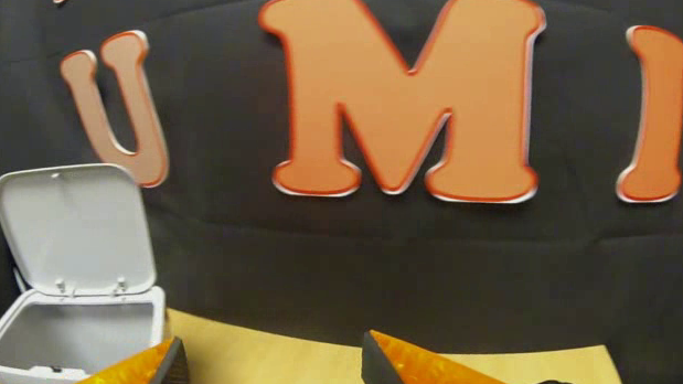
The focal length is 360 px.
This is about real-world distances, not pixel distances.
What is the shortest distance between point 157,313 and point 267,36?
1.435ft

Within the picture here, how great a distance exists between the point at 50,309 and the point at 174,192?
0.323 m

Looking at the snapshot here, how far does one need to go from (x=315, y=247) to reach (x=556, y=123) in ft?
1.412

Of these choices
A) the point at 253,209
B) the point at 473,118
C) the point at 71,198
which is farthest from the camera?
the point at 253,209

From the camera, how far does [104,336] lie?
15.41 inches

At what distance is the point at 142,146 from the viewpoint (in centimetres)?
55.6

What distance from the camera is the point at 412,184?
0.489 metres

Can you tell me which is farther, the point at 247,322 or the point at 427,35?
the point at 247,322

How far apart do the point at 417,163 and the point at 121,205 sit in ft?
1.251

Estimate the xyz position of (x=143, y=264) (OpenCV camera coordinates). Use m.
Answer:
(-0.247, 0.108, 0.394)

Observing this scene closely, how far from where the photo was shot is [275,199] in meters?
0.540

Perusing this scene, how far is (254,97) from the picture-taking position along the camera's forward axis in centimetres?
47.6

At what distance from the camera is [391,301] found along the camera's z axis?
582mm

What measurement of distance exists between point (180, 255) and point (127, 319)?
0.854ft

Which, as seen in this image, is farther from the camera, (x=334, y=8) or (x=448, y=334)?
(x=448, y=334)

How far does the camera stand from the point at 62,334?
1.176 ft

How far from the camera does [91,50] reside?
0.508 meters

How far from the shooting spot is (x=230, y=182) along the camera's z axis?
54.5cm

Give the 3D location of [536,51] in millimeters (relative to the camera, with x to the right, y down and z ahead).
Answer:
(279, -206, 395)

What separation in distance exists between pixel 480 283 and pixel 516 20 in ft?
1.452

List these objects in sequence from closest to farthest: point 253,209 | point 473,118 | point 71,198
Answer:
1. point 71,198
2. point 473,118
3. point 253,209

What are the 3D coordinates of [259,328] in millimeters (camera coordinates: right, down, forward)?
(-162, 335, 700)
